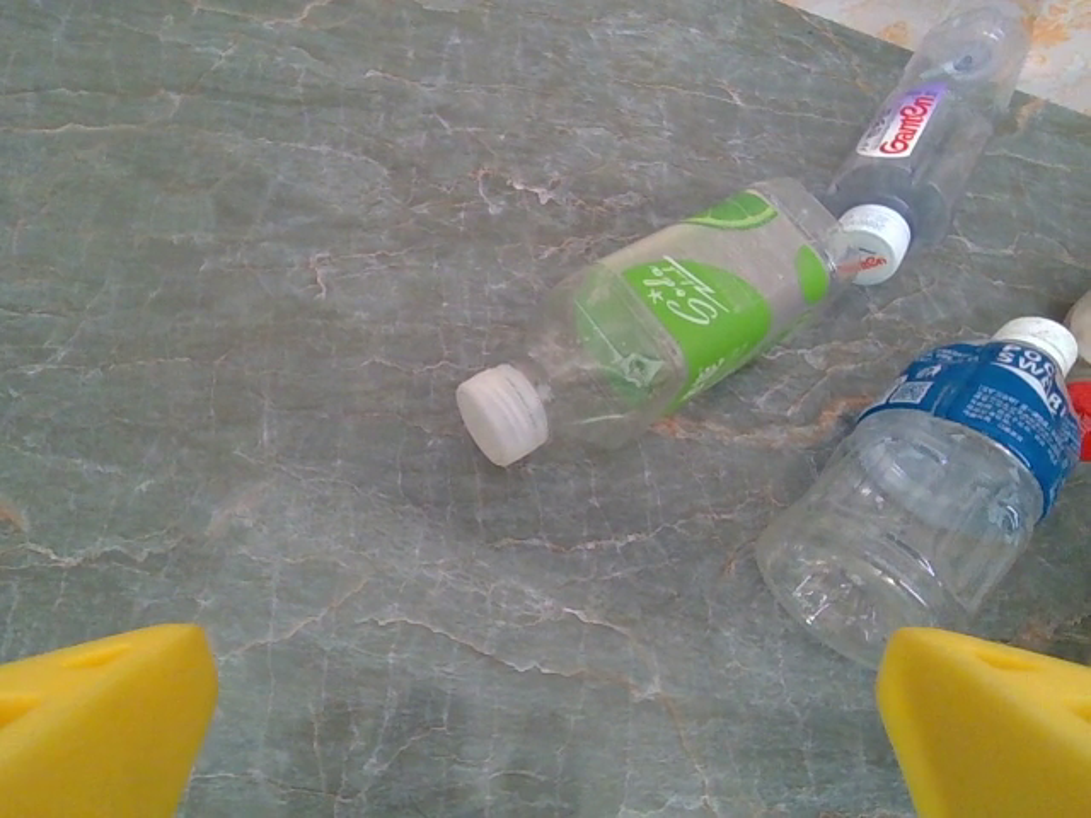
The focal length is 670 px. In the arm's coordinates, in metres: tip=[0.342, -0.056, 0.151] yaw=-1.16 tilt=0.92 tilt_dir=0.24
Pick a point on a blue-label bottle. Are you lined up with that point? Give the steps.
Blue-label bottle: pixel (948, 479)
Spot straight below the gripper: (462, 703)
Error right in the image ≈ 0.153 m
Error up in the image ≈ 0.065 m
Image right, in the arm's axes = (cos(yaw), sin(yaw)) = (cos(-1.16), sin(-1.16)) = (0.399, -0.917)
Image up, in the arm's axes = (-sin(yaw), cos(yaw)) = (0.917, 0.399)
Move = error right × image right + error up × image up = 0.153 × (0.399, -0.917) + 0.065 × (0.917, 0.399) = (0.121, -0.114) m
Target = tip + move = (0.342, -0.056) + (0.121, -0.114) = (0.463, -0.170) m
Distance to move = √(0.121² + (-0.114)²) = 0.166 m
Lined up (within 0.02 m)? 0.166 ≥ 0.02, so no
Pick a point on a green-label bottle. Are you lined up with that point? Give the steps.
Green-label bottle: pixel (682, 316)
Spot straight below the gripper: (462, 703)
Error right in the image ≈ 0.064 m
Error up in the image ≈ 0.117 m
Image right, in the arm's axes = (cos(yaw), sin(yaw)) = (cos(-1.16), sin(-1.16)) = (0.399, -0.917)
Image up, in the arm's axes = (-sin(yaw), cos(yaw)) = (0.917, 0.399)
Move = error right × image right + error up × image up = 0.064 × (0.399, -0.917) + 0.117 × (0.917, 0.399) = (0.133, -0.012) m
Target = tip + move = (0.342, -0.056) + (0.133, -0.012) = (0.475, -0.068) m
Distance to move = √(0.133² + (-0.012)²) = 0.134 m
Lined up (within 0.02 m)? 0.134 ≥ 0.02, so no
